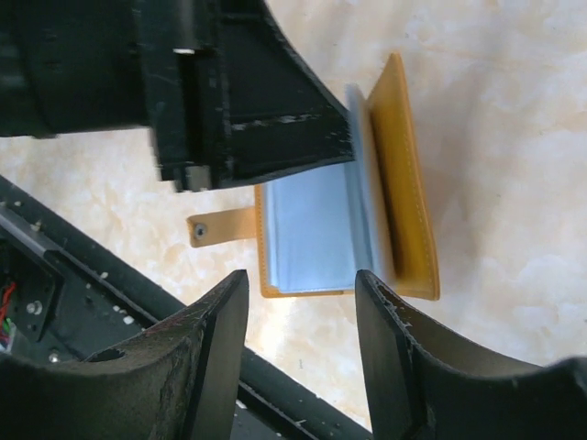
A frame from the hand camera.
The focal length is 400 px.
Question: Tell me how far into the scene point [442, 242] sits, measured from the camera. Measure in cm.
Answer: 21 cm

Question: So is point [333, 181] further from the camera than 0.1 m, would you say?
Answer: Yes

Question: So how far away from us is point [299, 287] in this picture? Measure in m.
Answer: 0.24 m

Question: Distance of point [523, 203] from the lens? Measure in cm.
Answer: 19 cm

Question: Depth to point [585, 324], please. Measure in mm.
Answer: 175 mm

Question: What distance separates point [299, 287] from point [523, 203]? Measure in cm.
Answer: 13 cm

